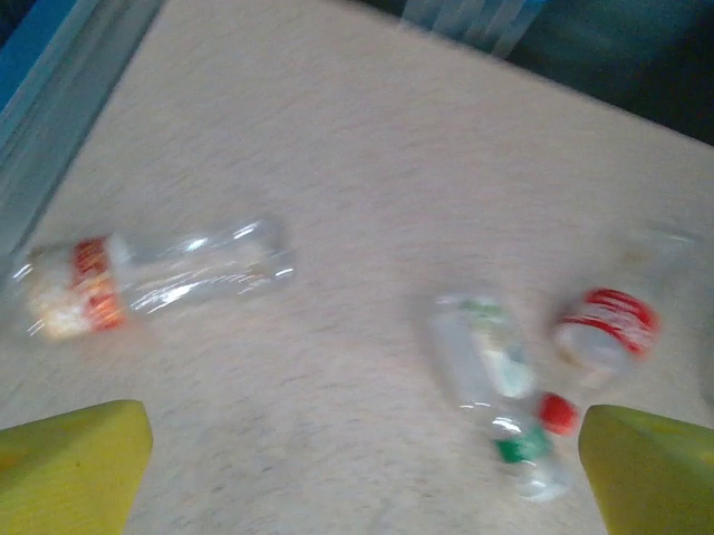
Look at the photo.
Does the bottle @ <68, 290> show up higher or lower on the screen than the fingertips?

higher

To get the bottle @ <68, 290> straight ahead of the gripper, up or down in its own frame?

down

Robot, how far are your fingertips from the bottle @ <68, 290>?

24.5 cm

